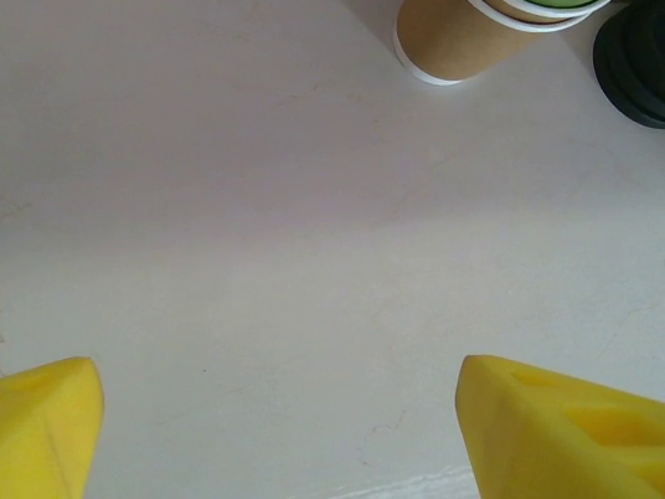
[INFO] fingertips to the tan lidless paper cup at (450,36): right: 9.1 cm / up: 3.9 cm / forward: 19.6 cm
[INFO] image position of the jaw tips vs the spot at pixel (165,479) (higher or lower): higher
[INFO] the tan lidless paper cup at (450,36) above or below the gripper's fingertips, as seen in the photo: above
